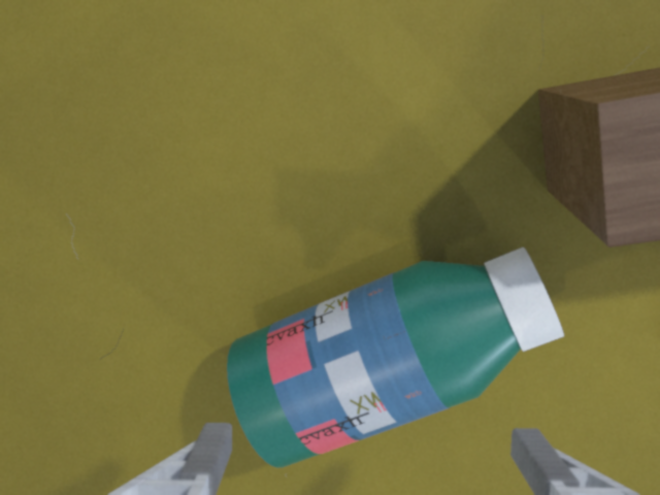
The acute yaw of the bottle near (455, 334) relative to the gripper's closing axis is 27 degrees.
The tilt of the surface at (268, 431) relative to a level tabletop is 1 degree.
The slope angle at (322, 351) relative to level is 42 degrees.
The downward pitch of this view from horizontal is 72 degrees.
